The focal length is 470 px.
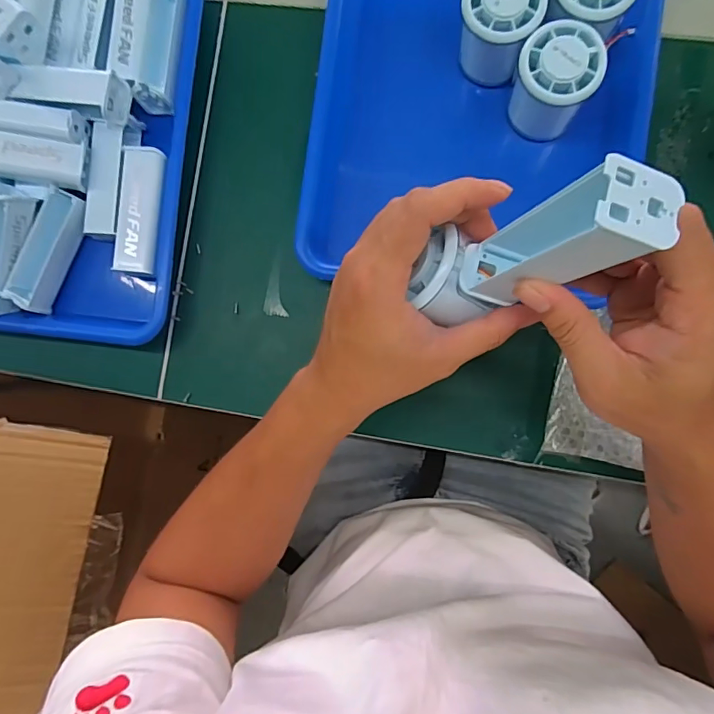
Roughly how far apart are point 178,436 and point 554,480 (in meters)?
0.545

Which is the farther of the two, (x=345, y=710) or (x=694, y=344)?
(x=345, y=710)

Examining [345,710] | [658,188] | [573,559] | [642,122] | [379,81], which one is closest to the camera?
[658,188]

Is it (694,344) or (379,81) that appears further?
(379,81)

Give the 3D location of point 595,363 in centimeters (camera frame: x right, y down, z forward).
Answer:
(10.7, 0.3, 21.0)

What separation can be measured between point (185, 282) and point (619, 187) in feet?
1.140

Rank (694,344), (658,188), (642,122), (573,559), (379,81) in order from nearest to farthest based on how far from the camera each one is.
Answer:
(658,188)
(694,344)
(642,122)
(379,81)
(573,559)

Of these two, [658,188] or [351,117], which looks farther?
[351,117]

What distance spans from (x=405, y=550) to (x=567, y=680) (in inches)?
5.94

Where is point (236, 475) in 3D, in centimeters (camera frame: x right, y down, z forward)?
(-7.9, 7.9, 31.4)

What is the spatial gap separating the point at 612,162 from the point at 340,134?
0.266 metres

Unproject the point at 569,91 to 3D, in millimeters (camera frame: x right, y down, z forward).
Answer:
(147, -182, 324)

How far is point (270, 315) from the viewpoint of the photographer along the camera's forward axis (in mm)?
397

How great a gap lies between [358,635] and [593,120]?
0.403 metres

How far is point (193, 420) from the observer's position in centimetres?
75.1

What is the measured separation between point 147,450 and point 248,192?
47.7cm

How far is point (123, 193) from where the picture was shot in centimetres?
38.8

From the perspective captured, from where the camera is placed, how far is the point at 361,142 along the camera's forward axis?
15.05 inches

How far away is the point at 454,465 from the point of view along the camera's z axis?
517 millimetres

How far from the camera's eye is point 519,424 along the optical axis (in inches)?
14.59

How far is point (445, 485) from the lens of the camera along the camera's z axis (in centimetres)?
48.9

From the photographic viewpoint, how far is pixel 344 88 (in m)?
0.377

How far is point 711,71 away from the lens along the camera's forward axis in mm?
356
